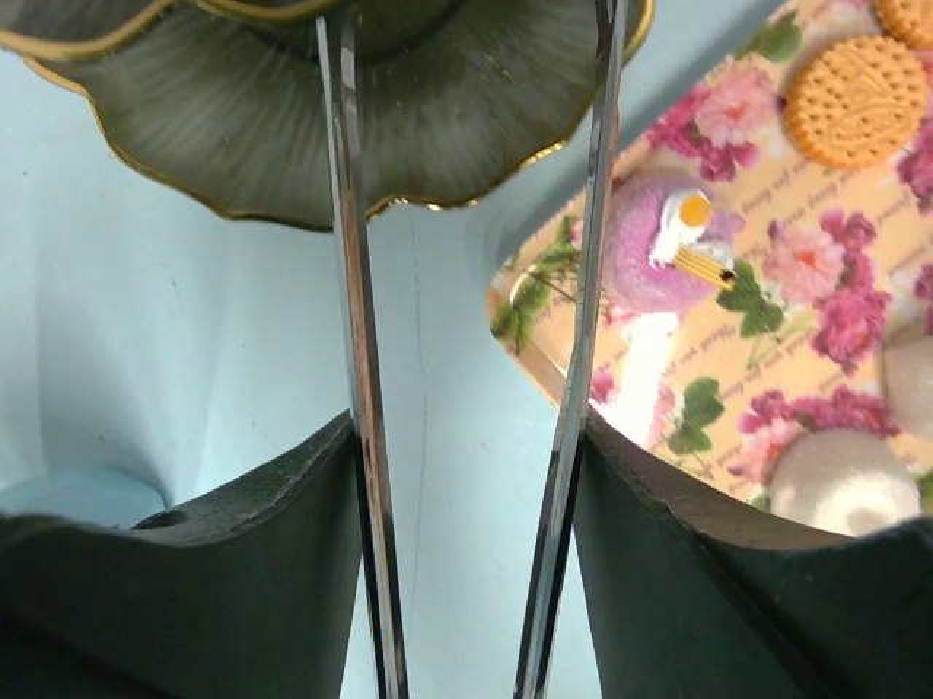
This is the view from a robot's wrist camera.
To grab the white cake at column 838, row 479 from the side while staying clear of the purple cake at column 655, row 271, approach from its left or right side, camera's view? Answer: right
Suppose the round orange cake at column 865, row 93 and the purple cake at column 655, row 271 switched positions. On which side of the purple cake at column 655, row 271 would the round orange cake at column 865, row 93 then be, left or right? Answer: left
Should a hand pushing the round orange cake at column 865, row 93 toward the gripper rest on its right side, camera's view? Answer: yes
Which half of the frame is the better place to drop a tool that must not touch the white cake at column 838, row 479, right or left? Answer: left
